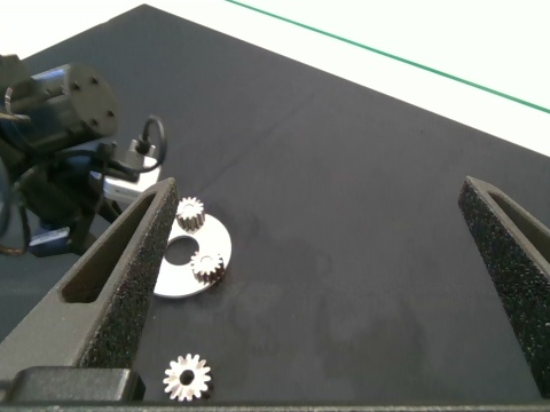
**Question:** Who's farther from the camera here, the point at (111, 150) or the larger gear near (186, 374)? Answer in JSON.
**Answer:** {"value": "larger gear near (186, 374)"}

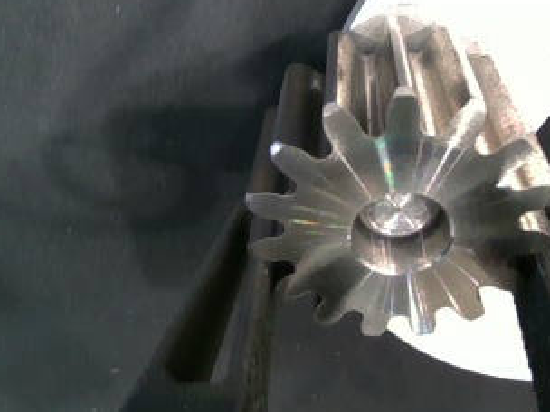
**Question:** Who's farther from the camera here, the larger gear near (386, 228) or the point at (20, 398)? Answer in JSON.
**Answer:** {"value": "point at (20, 398)"}

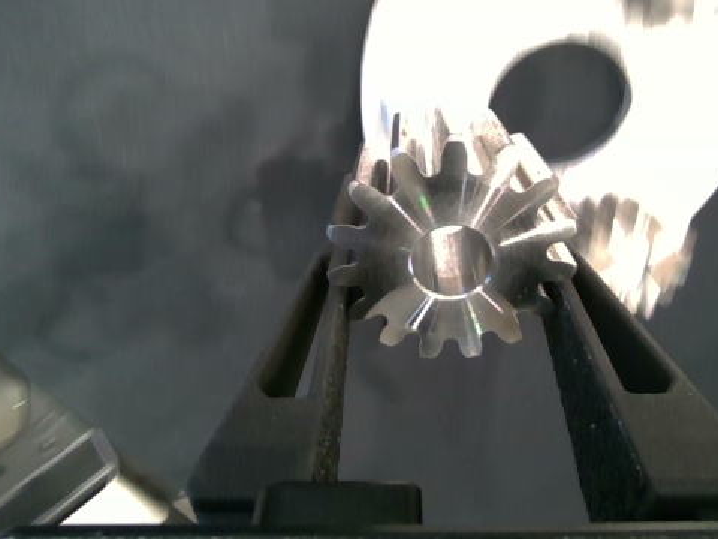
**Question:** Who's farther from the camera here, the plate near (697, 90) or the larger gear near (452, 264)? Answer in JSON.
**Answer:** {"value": "plate"}

